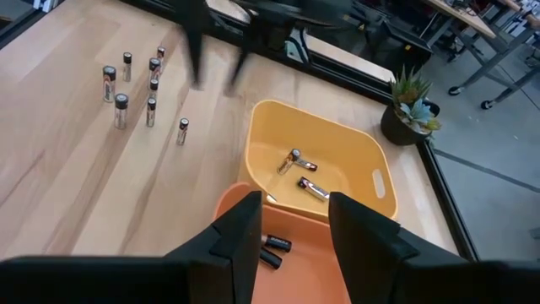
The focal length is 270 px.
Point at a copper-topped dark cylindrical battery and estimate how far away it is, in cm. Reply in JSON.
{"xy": [128, 56], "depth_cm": 35.5}
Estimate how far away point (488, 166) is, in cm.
244.0
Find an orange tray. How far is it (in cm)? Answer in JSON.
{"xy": [306, 281], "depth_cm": 31.2}
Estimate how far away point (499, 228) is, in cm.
195.0
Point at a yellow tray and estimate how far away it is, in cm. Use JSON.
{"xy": [334, 146], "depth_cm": 41.8}
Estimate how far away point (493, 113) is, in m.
3.29
